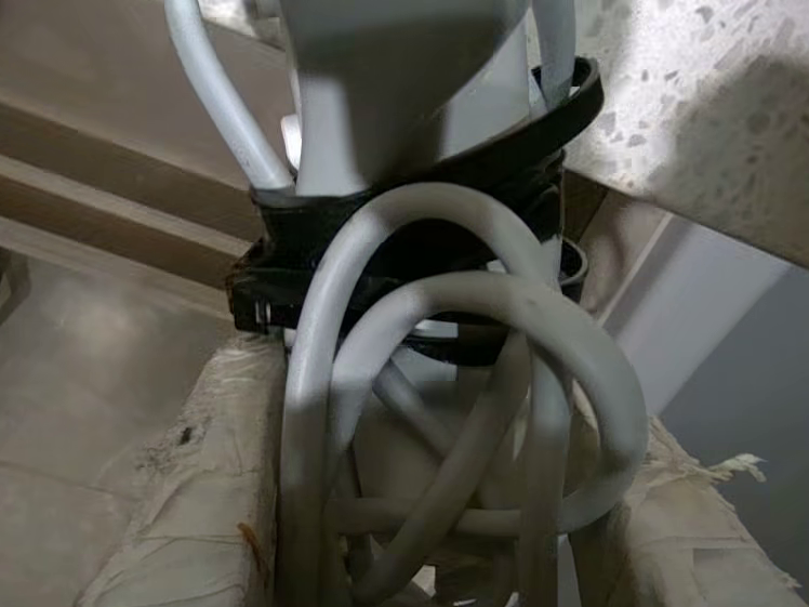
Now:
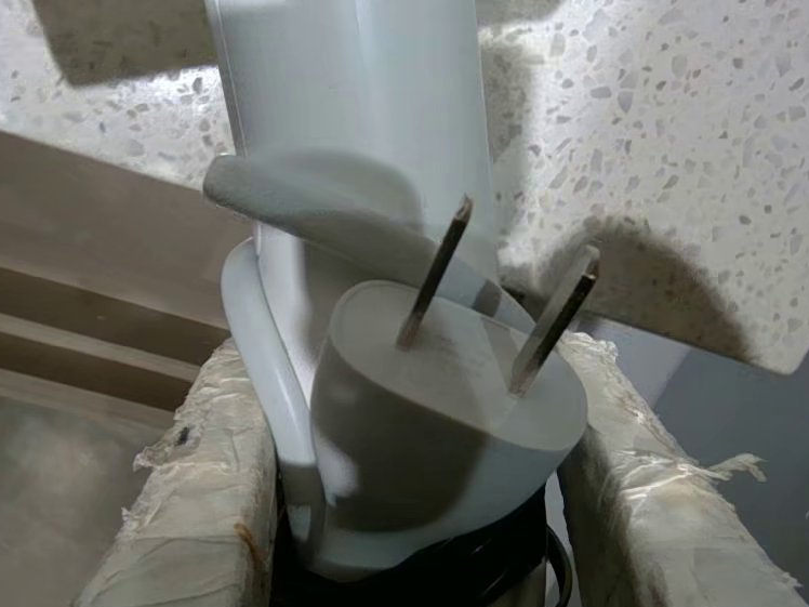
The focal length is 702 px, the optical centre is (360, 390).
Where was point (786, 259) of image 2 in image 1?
out of view
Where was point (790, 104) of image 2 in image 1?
out of view
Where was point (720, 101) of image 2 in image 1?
out of view
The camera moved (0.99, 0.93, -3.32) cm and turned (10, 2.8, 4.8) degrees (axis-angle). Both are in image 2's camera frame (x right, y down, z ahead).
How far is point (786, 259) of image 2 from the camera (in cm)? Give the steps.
Match in image 1: out of view, so can't triangulate
Depth by eye: about 20.9 cm
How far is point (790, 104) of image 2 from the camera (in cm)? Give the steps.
Match in image 1: out of view, so can't triangulate
Depth by eye: about 19.2 cm
